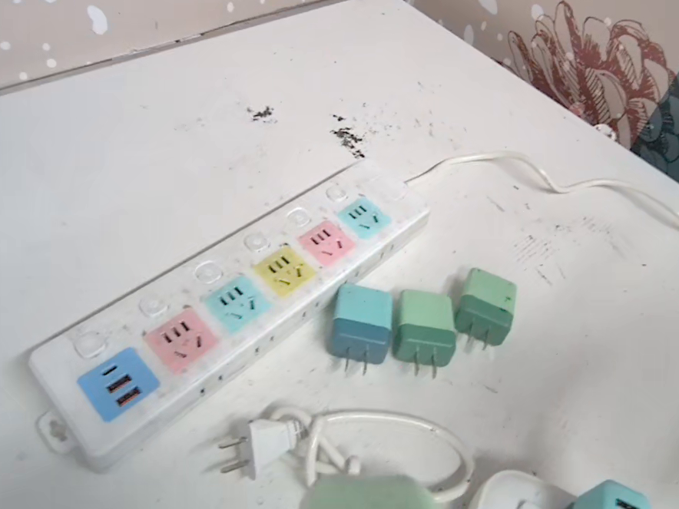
Operator: To remove the power strip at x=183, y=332 from the shot by discarding one half, right or left, which half goes?
Robot: Left
Operator: After turning this image 90 degrees to the right, is the power strip in the bottom or top half?
Robot: Top
